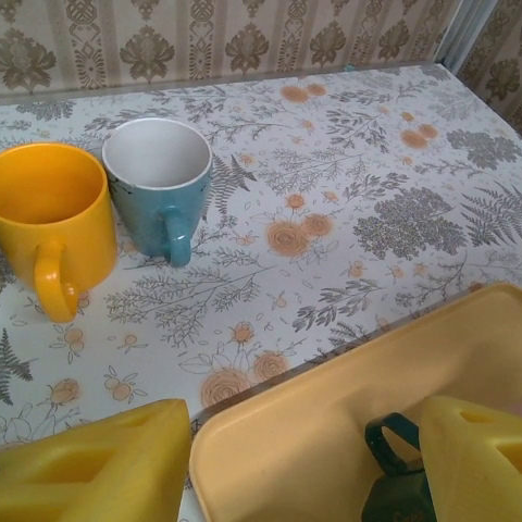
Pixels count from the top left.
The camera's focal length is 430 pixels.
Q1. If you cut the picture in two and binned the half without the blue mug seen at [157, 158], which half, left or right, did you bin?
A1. Right

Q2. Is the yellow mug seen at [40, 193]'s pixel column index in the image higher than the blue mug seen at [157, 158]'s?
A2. No

